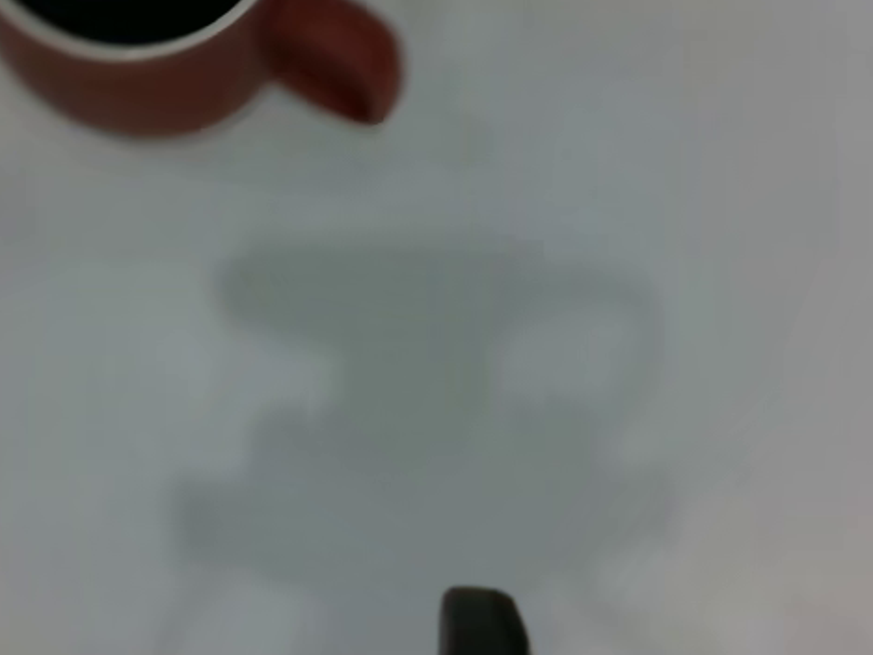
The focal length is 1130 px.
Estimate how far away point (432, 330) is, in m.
0.36
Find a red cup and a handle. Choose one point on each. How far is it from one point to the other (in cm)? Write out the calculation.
Red cup: pixel (293, 32), depth ≈ 30.1 cm
Handle: pixel (330, 49), depth ≈ 30.2 cm
Difference in the image plane ≈ 1.1 cm
Depth difference = 30.2 - 30.1 = 0.1 cm
Total distance = sqrt(difference in the image plane^2 + depth difference^2) = sqrt(1.1^2 + 0.1^2) = 1.1 cm
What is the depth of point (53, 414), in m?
0.35
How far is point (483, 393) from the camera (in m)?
0.36
